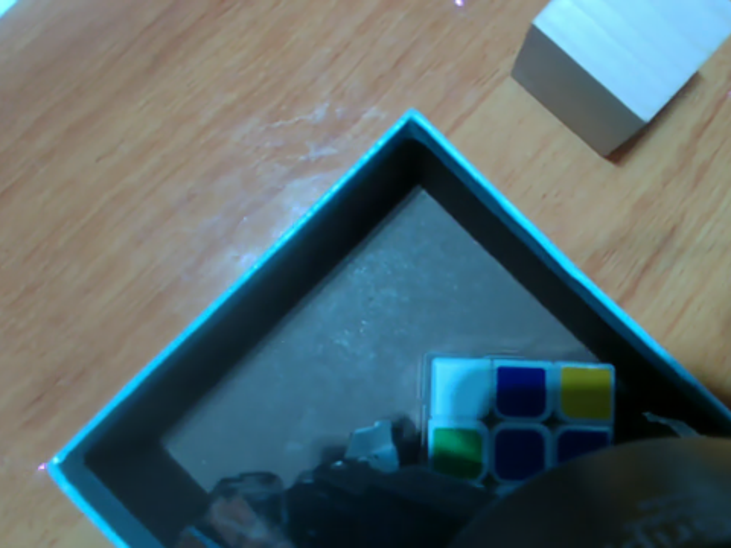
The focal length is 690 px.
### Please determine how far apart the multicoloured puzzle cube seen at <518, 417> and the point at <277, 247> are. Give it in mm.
87 mm

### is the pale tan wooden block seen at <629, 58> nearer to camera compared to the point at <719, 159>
yes

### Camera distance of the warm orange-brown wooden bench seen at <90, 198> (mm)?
276 mm

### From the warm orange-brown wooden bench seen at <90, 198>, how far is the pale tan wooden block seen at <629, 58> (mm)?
205 mm

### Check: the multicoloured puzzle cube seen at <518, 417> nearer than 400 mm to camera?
yes

